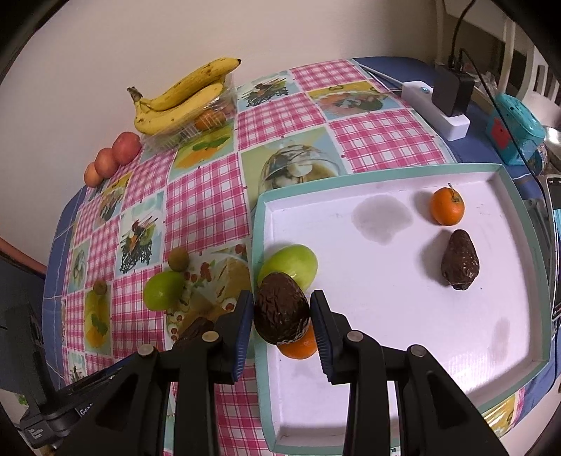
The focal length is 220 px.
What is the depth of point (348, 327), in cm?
8.4
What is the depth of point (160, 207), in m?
0.272
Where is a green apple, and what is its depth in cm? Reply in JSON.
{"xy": [293, 265], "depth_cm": 15.2}
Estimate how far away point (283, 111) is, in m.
0.277
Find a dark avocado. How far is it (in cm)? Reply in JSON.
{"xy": [282, 310], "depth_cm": 11.1}
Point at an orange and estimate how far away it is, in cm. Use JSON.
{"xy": [302, 347], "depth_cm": 13.4}
